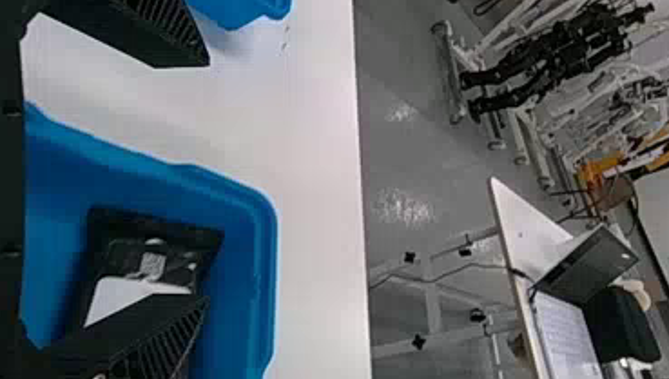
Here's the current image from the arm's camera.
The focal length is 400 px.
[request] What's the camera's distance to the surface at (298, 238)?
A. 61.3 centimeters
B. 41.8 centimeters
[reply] B.
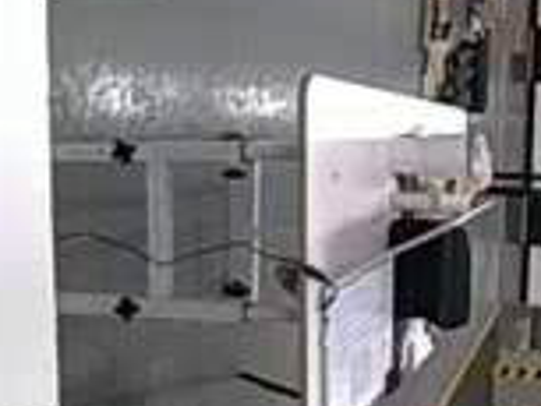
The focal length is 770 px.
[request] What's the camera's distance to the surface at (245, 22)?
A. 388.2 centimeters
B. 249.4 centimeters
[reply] B.
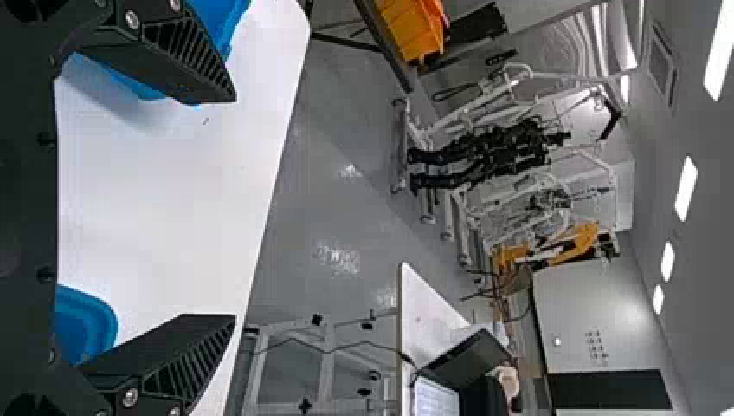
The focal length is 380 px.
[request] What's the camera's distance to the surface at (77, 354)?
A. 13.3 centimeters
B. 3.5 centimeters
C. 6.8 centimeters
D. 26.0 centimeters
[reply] D.
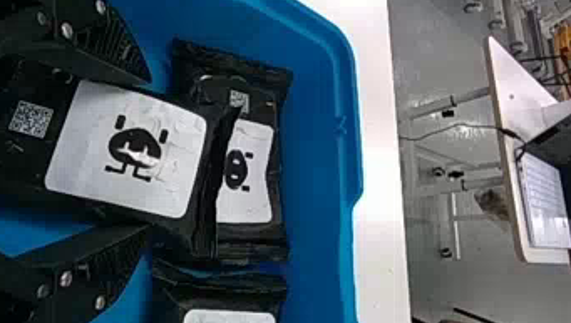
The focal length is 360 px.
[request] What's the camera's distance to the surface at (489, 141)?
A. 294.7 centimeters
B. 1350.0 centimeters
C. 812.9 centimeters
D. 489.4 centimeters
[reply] A.
